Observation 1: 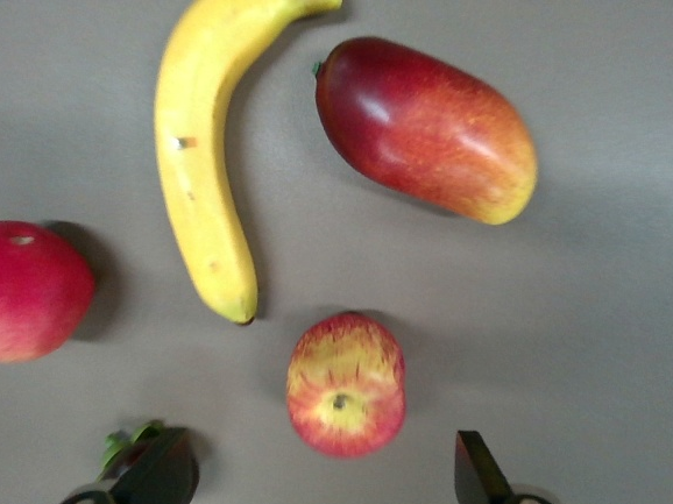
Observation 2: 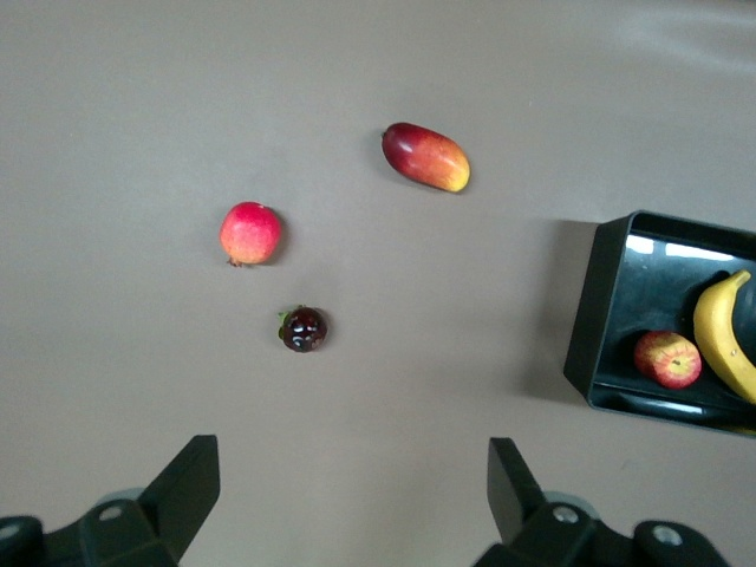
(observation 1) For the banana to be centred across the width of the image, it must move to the right.
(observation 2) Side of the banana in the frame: right.
